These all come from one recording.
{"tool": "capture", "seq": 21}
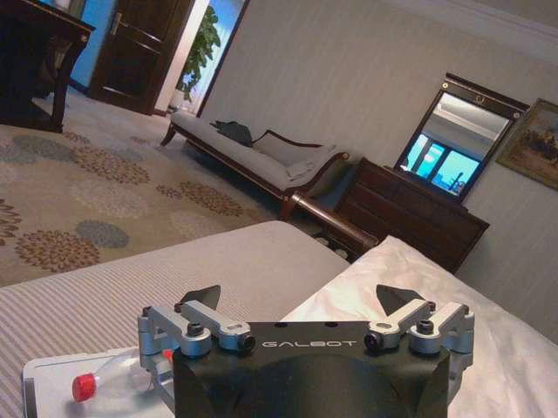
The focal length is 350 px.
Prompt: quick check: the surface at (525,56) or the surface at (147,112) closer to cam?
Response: The surface at (525,56)

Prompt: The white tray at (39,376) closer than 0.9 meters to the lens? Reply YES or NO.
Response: YES

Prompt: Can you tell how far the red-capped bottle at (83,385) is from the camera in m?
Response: 0.44 meters

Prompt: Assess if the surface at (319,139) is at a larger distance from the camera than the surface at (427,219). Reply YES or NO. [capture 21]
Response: YES

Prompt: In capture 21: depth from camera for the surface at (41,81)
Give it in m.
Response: 2.71 meters

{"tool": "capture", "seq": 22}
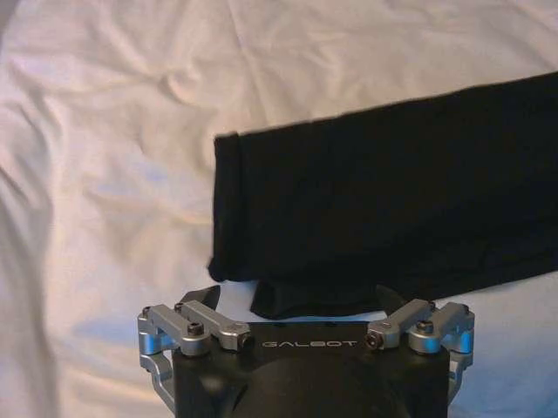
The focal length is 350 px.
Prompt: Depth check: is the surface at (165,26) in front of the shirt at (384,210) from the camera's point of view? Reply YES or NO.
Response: NO

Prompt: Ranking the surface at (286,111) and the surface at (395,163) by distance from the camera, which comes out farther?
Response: The surface at (286,111)

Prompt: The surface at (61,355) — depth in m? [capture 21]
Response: 0.52 meters

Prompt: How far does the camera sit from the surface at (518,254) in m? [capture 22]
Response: 0.29 meters

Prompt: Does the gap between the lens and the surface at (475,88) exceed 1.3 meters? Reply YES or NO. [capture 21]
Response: YES

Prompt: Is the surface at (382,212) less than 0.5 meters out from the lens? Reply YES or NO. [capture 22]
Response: YES

